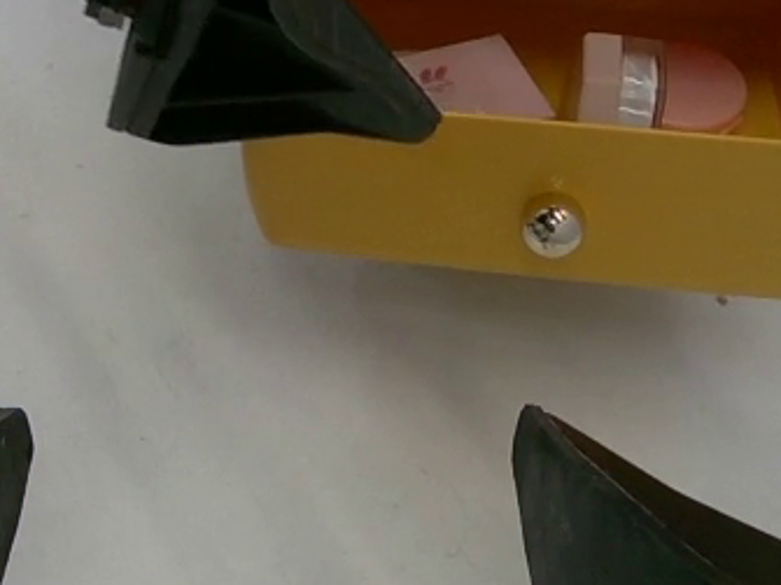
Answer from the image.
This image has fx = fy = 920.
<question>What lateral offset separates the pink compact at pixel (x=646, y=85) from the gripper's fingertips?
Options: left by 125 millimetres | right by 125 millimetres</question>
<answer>right by 125 millimetres</answer>
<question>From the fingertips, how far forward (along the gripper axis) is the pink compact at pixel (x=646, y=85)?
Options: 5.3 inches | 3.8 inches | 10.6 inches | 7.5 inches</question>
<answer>7.5 inches</answer>
